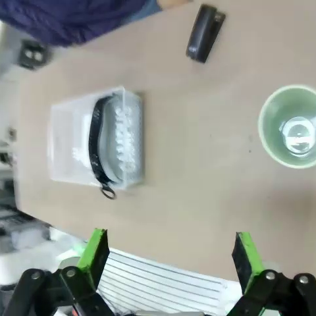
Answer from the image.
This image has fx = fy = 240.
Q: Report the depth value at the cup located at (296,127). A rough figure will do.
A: 14 inches
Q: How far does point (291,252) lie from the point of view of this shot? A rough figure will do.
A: 14 inches
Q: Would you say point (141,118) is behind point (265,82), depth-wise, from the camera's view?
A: yes
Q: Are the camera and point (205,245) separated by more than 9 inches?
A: yes
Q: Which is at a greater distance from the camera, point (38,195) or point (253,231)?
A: point (38,195)
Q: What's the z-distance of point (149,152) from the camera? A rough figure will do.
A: 21 inches
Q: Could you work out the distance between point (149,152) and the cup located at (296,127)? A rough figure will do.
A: 12 inches
